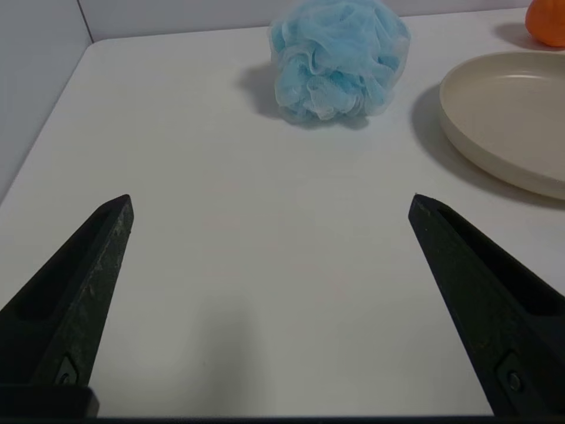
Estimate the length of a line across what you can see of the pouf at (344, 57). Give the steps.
Real span ≈ 12.2 cm
Edge pixels: (273, 63), (408, 53)
Span in the image = √((408 − 273)² + (63 − 53)²) = 135 px
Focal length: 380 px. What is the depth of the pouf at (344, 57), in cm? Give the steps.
Distance = focal length × real span ÷ span in the image = 380 × 12.2 ÷ 135 = 34.3 cm
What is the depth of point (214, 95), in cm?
43.2
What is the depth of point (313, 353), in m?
0.24
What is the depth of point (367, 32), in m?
0.32
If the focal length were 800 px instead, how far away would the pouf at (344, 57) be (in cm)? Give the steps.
Distance = focal length × real span ÷ span in the image = 800 × 12.2 ÷ 135 = 72.3 cm
